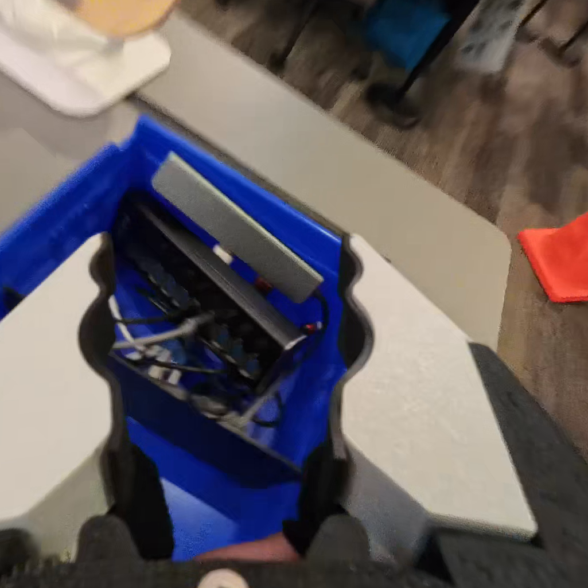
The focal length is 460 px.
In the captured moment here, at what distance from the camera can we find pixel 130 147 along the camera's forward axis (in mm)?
294

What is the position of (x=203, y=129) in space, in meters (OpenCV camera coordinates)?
(-0.099, -0.172, 0.463)

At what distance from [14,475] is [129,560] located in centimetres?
2.3

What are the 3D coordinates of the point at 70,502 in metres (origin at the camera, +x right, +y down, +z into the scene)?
(-0.033, 0.030, 0.063)

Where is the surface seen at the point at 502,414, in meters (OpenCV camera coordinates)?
(0.032, 0.019, 0.082)

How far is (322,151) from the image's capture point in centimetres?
52.8

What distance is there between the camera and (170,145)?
0.30 metres

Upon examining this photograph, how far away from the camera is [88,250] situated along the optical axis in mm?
112

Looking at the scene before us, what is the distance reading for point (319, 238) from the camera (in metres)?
0.32

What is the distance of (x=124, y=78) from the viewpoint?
1.453 ft

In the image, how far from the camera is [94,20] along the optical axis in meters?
0.30

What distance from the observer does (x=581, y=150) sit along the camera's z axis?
246.4cm

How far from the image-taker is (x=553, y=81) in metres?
2.77
